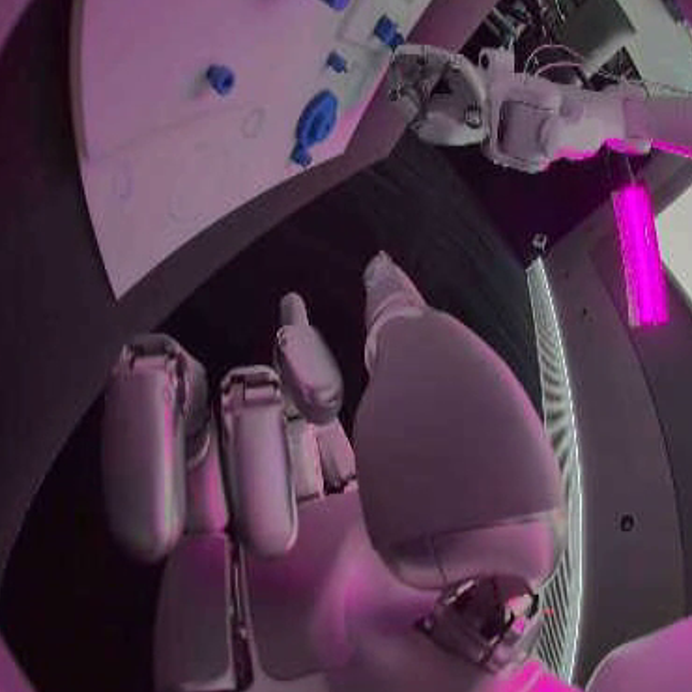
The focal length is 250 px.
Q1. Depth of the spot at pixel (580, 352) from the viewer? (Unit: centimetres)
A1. I'd say 129.9 cm.

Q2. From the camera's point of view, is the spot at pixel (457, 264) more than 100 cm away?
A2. yes

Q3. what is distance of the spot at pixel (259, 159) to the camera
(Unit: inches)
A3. It's about 8.9 in away.

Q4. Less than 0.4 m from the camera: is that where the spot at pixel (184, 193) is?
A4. yes

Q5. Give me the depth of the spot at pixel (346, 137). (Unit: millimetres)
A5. Somewhere near 375 mm.

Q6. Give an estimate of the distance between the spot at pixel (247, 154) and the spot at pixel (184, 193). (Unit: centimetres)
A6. 7.2 cm or so.

